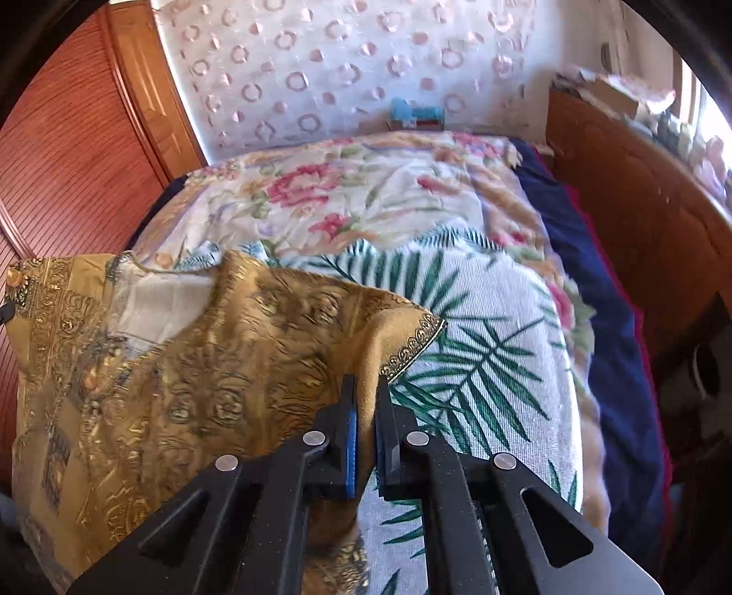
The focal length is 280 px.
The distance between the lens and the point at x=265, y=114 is 54.4 in.
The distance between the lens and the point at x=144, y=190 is 30.7 in.
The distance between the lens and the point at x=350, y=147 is 35.4 in.
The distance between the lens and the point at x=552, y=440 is 3.6 in.
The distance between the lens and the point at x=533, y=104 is 44.4 in.
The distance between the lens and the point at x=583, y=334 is 14.7 in.
